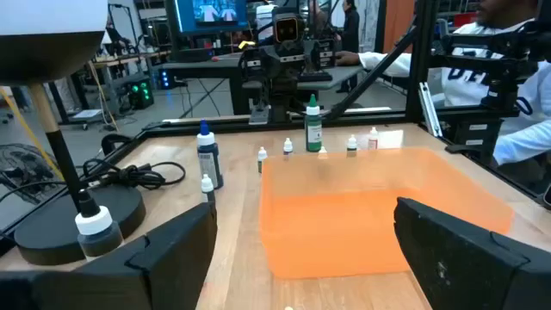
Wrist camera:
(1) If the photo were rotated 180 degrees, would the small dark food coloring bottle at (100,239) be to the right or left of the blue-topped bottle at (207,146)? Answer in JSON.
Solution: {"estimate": "right"}
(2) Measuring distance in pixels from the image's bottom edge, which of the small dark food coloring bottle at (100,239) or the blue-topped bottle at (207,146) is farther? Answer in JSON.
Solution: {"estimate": "the blue-topped bottle"}
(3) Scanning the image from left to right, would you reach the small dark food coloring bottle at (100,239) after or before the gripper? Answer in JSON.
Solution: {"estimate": "before"}
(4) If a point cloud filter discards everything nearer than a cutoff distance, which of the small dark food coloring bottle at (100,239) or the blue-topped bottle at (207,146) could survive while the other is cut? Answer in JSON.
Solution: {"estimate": "the blue-topped bottle"}
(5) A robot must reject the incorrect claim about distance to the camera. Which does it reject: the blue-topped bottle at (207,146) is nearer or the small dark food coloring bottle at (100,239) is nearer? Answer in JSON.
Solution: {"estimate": "the blue-topped bottle is nearer"}
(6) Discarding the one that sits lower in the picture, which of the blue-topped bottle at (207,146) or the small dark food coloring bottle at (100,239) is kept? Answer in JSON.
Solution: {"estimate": "the blue-topped bottle"}
